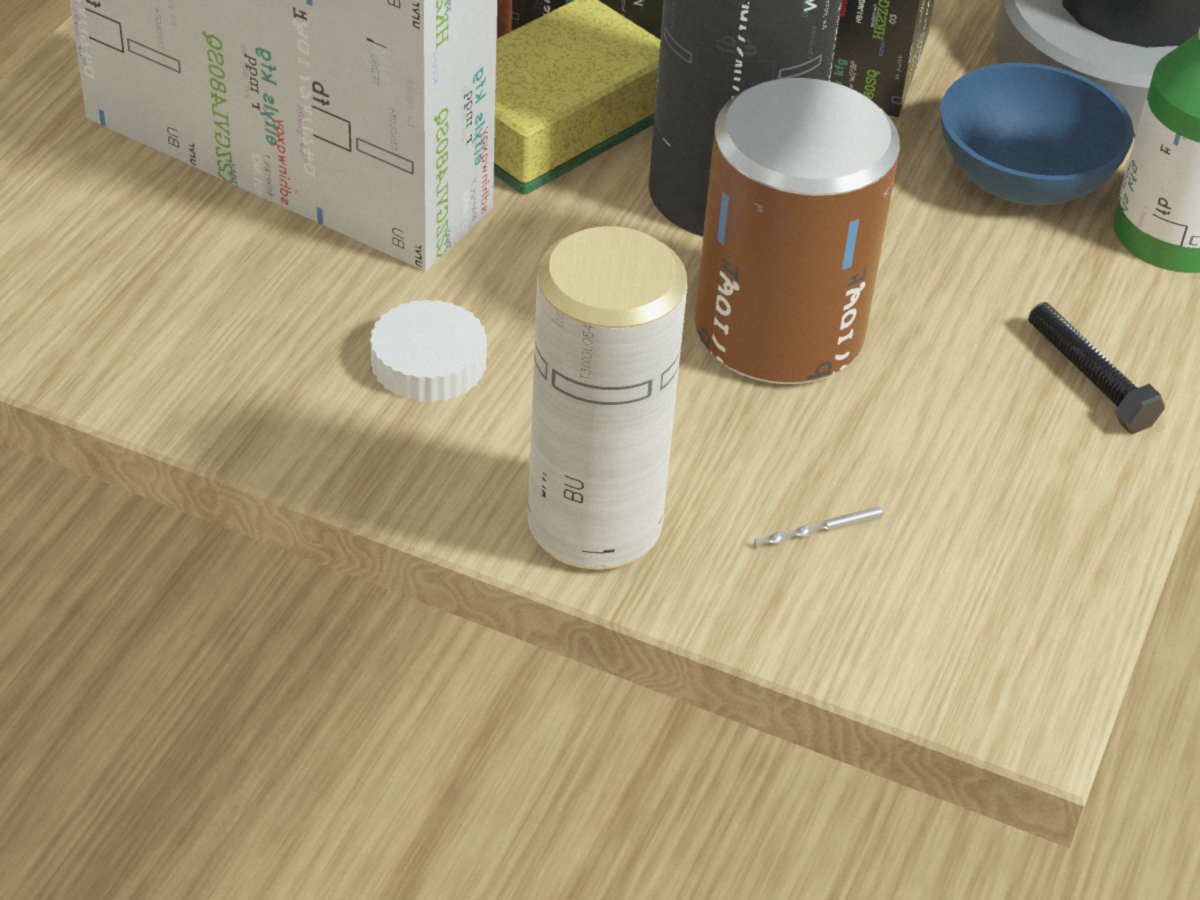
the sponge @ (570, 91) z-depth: 102.6 cm.
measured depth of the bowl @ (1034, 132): 107.2 cm.
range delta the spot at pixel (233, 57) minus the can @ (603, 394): 17.2 cm.
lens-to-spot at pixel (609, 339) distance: 77.9 cm.
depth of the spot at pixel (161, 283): 97.4 cm.
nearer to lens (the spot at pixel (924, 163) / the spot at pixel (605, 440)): The spot at pixel (605, 440).
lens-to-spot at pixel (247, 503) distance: 89.6 cm.
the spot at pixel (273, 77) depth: 96.3 cm.
